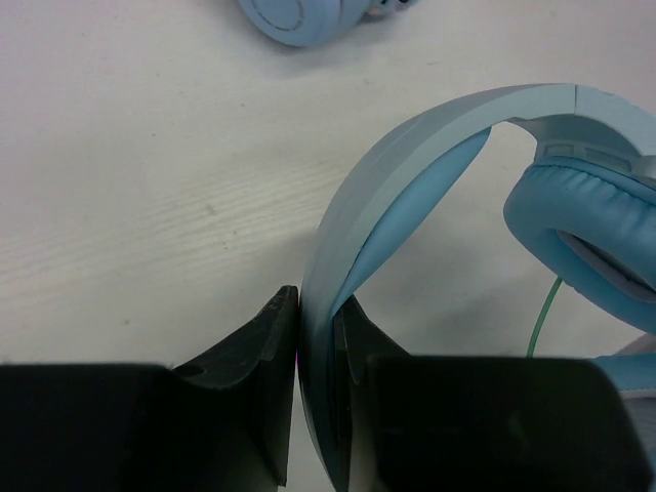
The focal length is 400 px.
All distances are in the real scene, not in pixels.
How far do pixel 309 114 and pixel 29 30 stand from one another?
16.1cm

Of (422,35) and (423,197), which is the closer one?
(423,197)

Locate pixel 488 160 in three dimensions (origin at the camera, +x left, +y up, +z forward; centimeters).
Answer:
(-12.3, 7.1, 31.1)

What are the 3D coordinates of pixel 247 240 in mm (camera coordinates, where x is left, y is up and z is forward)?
(50, 7, 242)

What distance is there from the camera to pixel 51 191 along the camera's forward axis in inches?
8.28

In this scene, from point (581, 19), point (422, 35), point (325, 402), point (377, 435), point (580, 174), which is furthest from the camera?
point (581, 19)

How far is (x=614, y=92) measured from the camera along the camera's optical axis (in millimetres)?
371

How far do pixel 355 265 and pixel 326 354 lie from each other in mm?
27

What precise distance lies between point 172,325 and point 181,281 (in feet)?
0.082

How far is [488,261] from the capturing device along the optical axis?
299 millimetres

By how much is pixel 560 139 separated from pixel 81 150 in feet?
0.758

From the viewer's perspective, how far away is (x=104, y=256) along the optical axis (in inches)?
8.47

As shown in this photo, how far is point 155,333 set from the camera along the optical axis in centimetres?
21.9

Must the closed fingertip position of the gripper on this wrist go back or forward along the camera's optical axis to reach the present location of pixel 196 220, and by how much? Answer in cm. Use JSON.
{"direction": "forward", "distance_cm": 8.4}

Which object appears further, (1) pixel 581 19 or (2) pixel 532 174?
(1) pixel 581 19

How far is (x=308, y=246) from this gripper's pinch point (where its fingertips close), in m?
0.107

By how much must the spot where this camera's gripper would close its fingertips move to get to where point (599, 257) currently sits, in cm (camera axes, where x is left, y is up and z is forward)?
(-11.0, 1.4, 0.5)

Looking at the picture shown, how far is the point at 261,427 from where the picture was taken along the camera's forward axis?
70 mm

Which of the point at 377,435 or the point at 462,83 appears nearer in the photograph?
the point at 377,435

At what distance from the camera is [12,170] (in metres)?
0.206

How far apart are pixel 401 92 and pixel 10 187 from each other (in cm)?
24.8

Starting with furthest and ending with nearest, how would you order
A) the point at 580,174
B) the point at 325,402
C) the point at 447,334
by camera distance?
the point at 447,334 > the point at 580,174 > the point at 325,402

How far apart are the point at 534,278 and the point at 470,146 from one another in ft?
0.766

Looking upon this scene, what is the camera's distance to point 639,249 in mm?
132

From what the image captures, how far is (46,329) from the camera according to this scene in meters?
0.202

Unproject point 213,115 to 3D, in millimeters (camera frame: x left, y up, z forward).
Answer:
(72, 83, 244)

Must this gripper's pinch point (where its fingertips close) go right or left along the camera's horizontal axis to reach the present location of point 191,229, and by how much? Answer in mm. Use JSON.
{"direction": "left", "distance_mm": 75}
